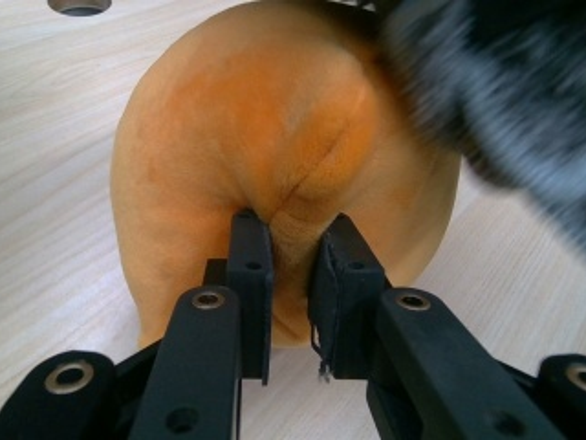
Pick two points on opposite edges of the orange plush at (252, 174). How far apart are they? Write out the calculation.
Real size ≈ 9.5 cm
Opposite edges: (112, 174), (456, 174)
Apparent size = 456 - 112 = 344 px
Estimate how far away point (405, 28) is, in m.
0.087
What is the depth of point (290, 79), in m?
0.083
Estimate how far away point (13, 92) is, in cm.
25.1
